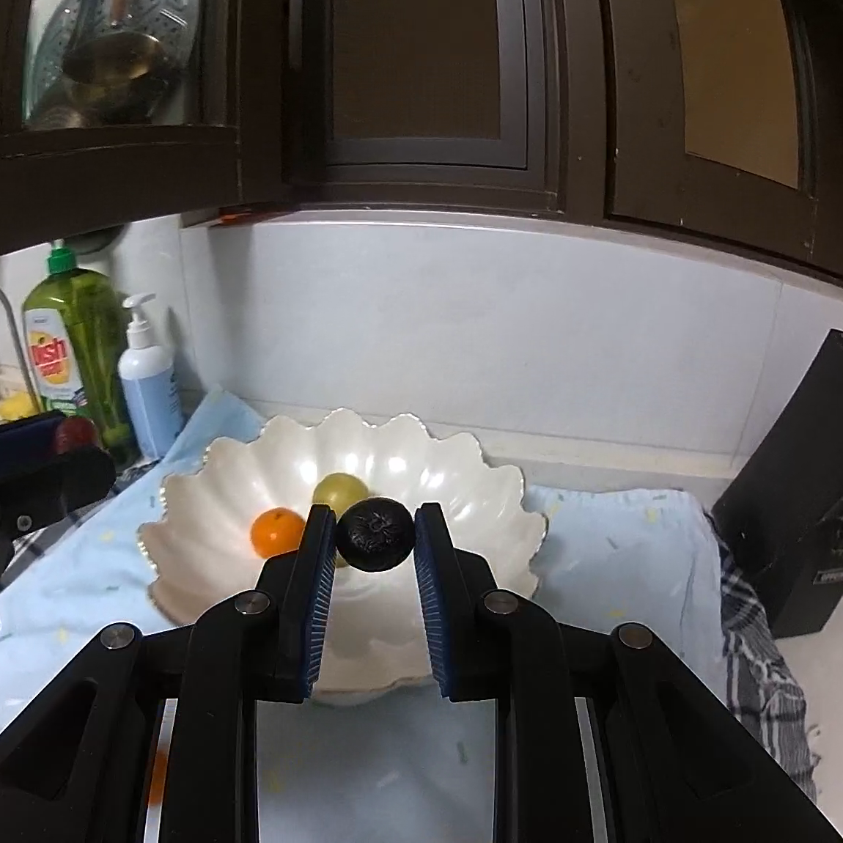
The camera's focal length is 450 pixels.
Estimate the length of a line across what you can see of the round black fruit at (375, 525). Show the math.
True size ≈ 2.1 cm
Edge pixels: (375, 497), (375, 572)
Apparent size = 572 − 497 = 75 px
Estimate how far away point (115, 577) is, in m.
0.30
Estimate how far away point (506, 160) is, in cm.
43.7
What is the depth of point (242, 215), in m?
0.42
